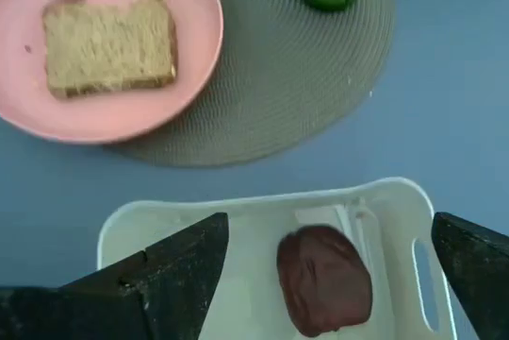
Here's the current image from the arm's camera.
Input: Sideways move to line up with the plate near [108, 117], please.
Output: left 0.17 meters
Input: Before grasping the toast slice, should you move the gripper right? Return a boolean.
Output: false
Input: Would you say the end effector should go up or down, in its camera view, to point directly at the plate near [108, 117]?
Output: up
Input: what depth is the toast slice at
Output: 0.25 meters
